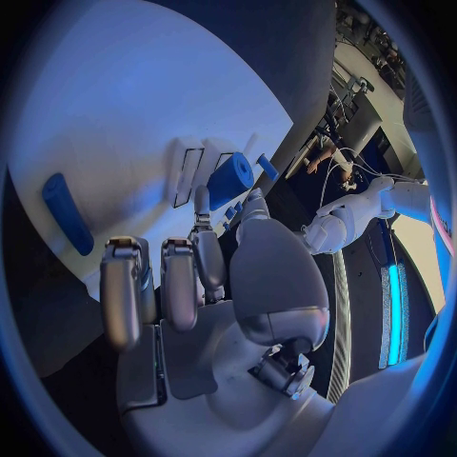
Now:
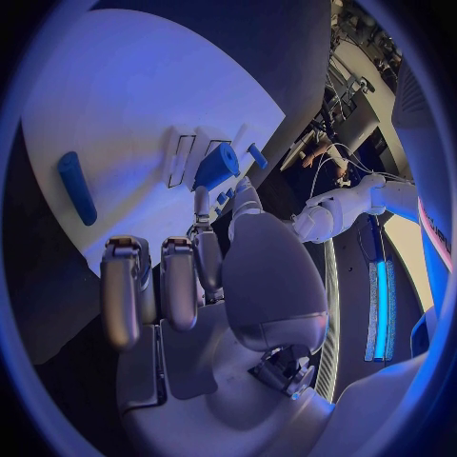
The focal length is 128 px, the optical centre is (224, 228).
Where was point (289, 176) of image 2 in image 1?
[295, 184]
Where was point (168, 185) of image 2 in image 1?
[174, 205]
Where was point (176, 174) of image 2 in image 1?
[182, 192]
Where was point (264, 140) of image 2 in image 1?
[272, 149]
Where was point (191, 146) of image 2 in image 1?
[199, 160]
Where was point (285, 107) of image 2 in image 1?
[293, 113]
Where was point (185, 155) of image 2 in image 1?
[192, 172]
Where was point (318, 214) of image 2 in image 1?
[330, 224]
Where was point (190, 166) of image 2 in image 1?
[198, 183]
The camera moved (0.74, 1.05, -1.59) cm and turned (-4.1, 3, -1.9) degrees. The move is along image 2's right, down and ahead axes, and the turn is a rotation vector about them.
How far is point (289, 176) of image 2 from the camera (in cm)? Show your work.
In image 1: (295, 184)
Lens distortion: too large to triangulate
Depth by eye ≈ 233.6 cm
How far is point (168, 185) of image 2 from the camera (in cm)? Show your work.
In image 1: (174, 205)
Lens distortion: too large to triangulate
Depth by eye ≈ 13.4 cm
